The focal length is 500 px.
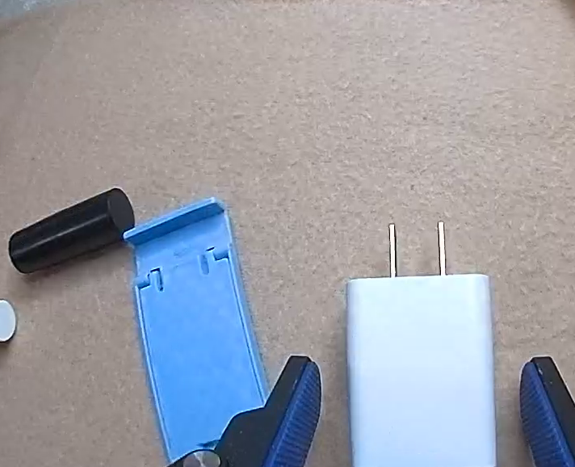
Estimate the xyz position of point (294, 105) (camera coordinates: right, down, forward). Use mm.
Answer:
(1, -43, 168)

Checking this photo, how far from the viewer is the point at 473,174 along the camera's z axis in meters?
0.141

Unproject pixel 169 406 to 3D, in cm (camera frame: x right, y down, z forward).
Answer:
(-3.8, 5.1, 14.2)

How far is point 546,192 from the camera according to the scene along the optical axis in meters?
0.132

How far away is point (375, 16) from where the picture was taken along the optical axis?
6.76 inches

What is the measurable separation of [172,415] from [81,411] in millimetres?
41

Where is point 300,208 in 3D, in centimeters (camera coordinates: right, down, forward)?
(0.4, -0.8, 15.4)

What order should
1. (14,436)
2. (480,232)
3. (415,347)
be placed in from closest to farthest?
(415,347), (480,232), (14,436)

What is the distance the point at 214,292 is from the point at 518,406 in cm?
9.3

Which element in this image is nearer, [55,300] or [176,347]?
[176,347]

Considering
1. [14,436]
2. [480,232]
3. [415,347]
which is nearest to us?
[415,347]

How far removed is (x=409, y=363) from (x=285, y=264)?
0.175ft

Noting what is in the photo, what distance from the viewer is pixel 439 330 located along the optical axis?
109 millimetres

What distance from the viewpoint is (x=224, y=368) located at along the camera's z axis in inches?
5.53

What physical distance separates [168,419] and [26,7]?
259mm

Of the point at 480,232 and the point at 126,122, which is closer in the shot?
the point at 480,232

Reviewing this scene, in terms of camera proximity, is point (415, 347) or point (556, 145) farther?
point (556, 145)

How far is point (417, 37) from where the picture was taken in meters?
0.163

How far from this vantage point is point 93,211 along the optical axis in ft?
0.521

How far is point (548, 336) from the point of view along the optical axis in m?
0.120

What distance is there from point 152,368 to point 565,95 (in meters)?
0.158

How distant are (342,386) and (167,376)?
0.175 ft

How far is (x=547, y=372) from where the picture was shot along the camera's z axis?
98mm
